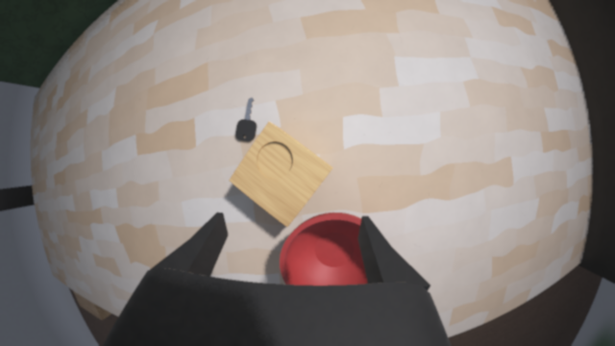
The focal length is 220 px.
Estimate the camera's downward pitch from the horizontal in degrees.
About 83°
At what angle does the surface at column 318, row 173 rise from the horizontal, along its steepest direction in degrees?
About 0°
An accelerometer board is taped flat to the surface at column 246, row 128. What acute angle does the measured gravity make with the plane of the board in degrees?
About 90°
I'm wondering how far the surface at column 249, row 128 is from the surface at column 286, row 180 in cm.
About 8.0cm
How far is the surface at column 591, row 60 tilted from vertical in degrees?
About 0°
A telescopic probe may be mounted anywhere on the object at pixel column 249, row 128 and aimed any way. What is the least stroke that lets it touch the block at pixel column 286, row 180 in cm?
About 1.3cm
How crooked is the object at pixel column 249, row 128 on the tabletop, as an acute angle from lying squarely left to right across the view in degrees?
About 81°
